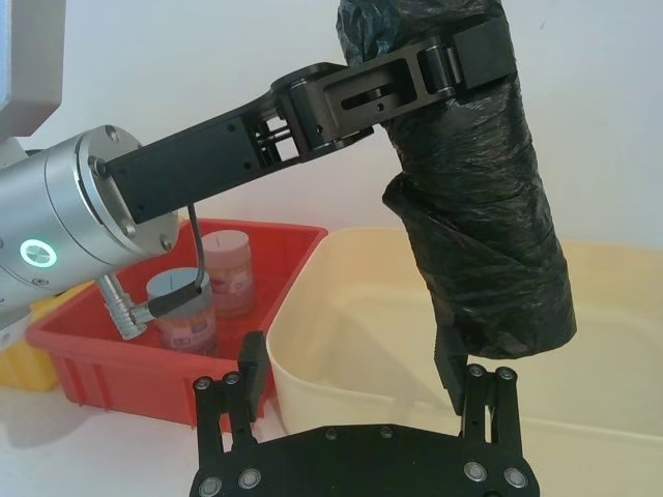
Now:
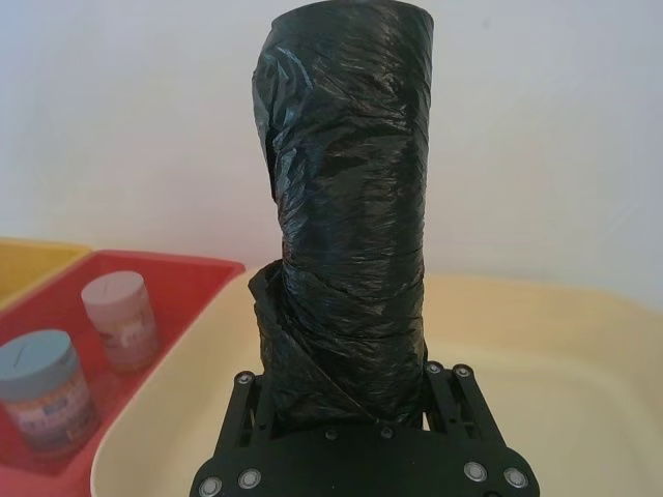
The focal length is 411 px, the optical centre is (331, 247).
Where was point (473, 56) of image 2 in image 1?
[532, 51]
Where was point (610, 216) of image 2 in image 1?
[645, 190]
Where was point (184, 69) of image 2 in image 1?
[277, 61]
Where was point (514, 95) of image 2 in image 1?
[565, 85]
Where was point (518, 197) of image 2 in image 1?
[565, 173]
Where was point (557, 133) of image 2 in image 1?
[601, 117]
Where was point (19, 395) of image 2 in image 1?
[175, 313]
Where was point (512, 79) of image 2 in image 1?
[564, 71]
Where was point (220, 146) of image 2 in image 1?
hidden
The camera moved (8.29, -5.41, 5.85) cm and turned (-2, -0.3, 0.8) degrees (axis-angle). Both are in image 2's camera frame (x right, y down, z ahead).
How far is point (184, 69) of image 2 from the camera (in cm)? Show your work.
In image 1: (277, 61)
Lens distortion: small
Corrected for the turn = (277, 61) rotated by (2, 0.3, -0.8) degrees = (276, 44)
Disparity in x = 276 - 184 = 92 px
Pixels from centre = 276 - 331 = -55 px
Depth = (focal length · move right - pixels from centre · move ahead) / disparity = (411 · 8.29 - (-55) · 5.85) / 92 = (3407.19 - (-321.75)) / 92 = 3728.94 / 92 = 40.5 cm
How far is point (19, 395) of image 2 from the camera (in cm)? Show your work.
In image 1: (175, 313)
Lens distortion: small
Corrected for the turn = (175, 313) rotated by (2, 0.3, -0.8) degrees = (179, 300)
Disparity in x = 179 - 19 = 160 px
Pixels from centre = 179 - 331 = -152 px
Depth = (focal length · move right - pixels from centre · move ahead) / disparity = (411 · 8.29 - (-152) · 5.85) / 160 = (3407.19 - (-889.2)) / 160 = 4296.39 / 160 = 26.9 cm
